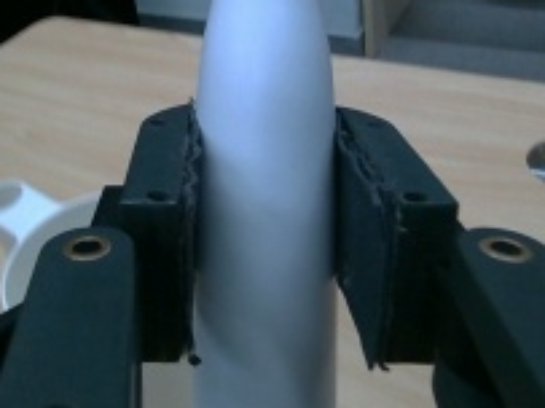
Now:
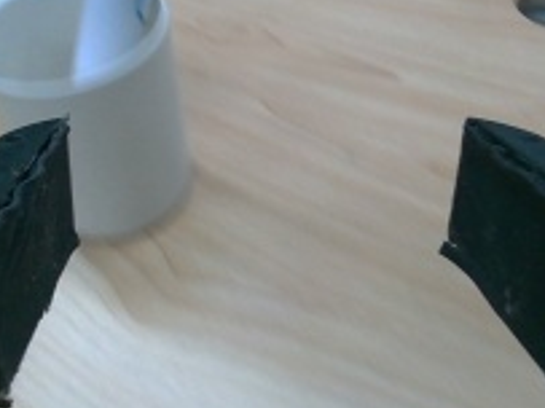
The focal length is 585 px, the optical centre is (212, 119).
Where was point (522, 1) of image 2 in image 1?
[533, 156]
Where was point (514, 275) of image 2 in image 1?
on the gripper
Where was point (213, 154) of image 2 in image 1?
hidden
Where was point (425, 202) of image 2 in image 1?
hidden
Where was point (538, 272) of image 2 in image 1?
on the gripper
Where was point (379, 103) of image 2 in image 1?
hidden
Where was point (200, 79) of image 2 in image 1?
hidden
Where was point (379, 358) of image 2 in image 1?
out of view
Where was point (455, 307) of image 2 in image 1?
out of view
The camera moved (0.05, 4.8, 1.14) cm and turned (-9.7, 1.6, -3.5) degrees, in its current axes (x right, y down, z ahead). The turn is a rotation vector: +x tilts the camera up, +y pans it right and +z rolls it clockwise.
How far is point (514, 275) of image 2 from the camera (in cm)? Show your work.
Match in image 1: it moves with the camera, so can't triangulate
Depth by eye: about 8.4 cm
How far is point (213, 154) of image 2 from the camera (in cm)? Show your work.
Match in image 1: hidden, so can't triangulate
Depth by eye: about 29.3 cm
